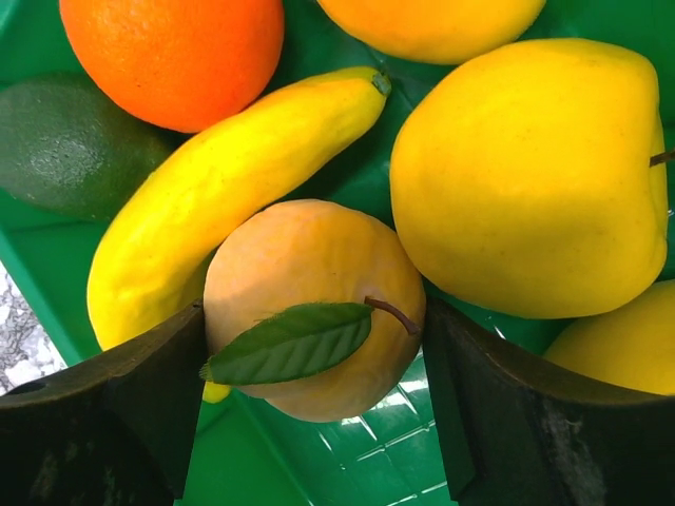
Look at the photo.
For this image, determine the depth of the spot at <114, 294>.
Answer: around 146 millimeters
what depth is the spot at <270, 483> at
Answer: around 206 millimeters
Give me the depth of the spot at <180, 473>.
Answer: around 107 millimeters
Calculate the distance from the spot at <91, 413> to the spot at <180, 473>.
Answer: around 48 millimeters
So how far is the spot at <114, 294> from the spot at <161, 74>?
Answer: around 77 millimeters
